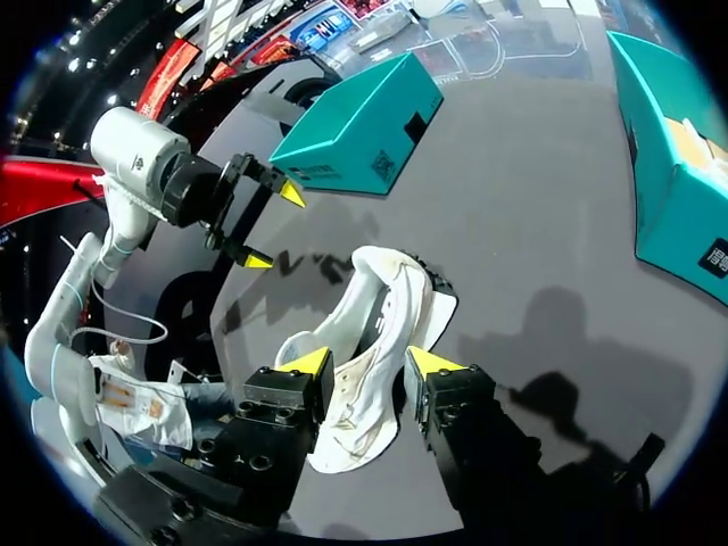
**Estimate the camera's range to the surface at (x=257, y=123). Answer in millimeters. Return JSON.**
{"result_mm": 2043}

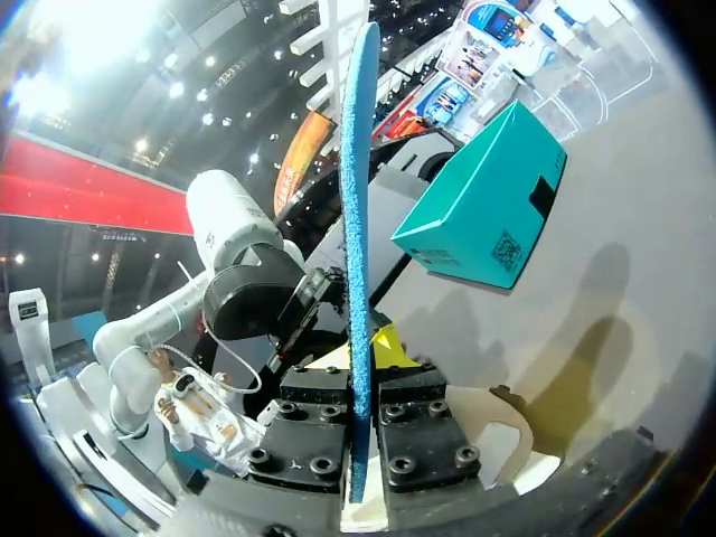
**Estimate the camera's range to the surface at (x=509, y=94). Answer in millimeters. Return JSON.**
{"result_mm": 3985}

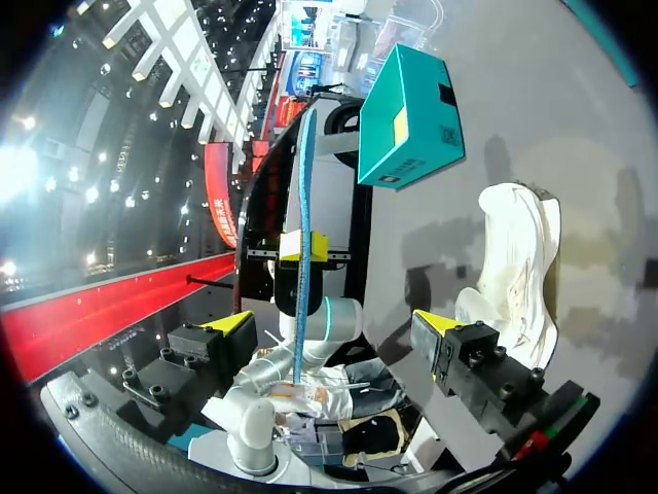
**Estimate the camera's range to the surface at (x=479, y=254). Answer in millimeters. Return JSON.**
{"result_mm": 333}

